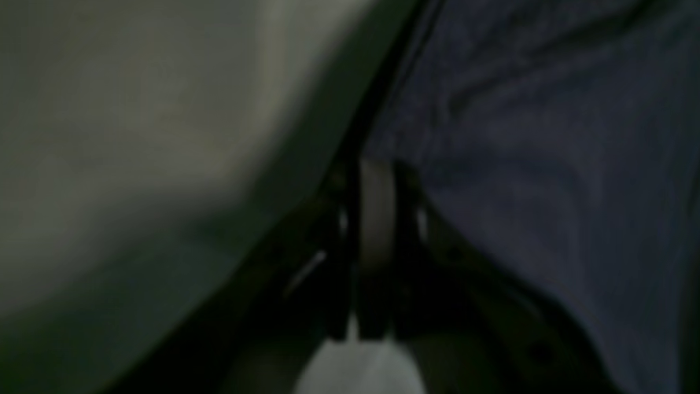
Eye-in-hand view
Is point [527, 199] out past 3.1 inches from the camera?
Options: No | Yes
Yes
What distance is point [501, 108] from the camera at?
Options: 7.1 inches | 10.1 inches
7.1 inches
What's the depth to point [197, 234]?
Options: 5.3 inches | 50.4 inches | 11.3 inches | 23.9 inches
5.3 inches
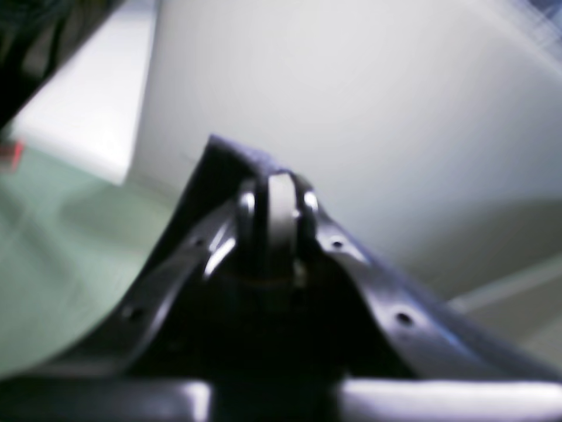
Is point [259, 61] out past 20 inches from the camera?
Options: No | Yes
No
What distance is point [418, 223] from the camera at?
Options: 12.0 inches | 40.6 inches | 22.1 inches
22.1 inches
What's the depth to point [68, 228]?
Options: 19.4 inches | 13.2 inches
19.4 inches
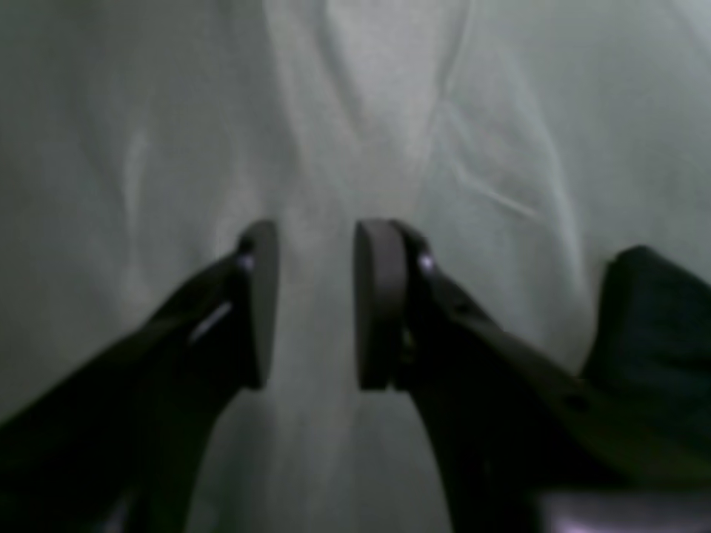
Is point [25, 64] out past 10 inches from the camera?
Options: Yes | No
No
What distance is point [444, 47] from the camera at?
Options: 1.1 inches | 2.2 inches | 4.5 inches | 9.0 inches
9.0 inches
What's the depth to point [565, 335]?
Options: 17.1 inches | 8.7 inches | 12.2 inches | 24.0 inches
8.7 inches
